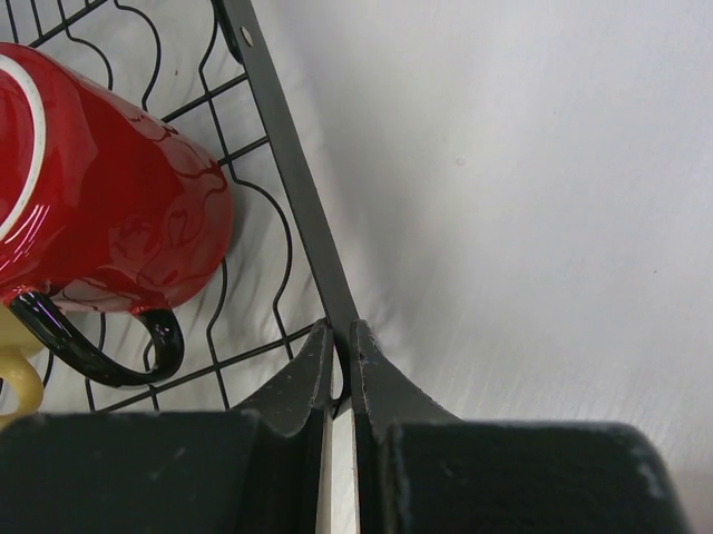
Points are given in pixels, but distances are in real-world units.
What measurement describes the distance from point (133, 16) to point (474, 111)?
20.9cm

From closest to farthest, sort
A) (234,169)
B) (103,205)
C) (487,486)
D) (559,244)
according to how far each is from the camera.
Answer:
(487,486)
(103,205)
(559,244)
(234,169)

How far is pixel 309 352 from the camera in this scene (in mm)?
111

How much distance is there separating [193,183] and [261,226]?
56 mm

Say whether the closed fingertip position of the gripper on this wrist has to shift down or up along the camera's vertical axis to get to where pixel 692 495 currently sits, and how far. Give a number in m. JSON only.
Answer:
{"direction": "down", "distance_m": 0.065}

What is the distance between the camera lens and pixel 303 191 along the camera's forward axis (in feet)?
0.534

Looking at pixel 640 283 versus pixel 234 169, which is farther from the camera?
pixel 234 169

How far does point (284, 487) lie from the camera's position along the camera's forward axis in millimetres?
39

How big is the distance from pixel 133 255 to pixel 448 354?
0.431ft

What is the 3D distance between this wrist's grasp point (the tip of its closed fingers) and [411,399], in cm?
6.8

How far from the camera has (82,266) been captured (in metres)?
0.129

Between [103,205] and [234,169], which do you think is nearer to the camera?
[103,205]

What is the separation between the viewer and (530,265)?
0.188 metres

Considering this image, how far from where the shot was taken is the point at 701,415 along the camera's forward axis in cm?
16.6

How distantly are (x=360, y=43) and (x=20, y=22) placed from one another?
0.752 feet

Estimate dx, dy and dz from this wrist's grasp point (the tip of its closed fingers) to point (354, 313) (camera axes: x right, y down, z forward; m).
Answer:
(0.003, -0.005, 0.011)

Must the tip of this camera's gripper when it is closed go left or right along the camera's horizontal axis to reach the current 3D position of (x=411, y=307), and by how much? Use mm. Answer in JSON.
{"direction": "right", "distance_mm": 29}

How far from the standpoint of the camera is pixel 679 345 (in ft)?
0.559

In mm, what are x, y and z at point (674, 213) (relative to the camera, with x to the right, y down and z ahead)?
(130, -24, 176)

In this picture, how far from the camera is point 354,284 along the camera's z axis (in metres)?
0.206

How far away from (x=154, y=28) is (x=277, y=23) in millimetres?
76

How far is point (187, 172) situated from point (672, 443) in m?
0.214

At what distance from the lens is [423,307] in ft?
0.648

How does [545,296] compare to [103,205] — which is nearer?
[103,205]

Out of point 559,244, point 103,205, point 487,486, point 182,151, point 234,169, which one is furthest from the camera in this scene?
point 234,169

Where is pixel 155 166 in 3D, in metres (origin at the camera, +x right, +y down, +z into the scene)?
(-0.068, -0.035, 0.147)

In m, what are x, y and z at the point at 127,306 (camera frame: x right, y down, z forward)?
(-0.083, 0.013, 0.157)
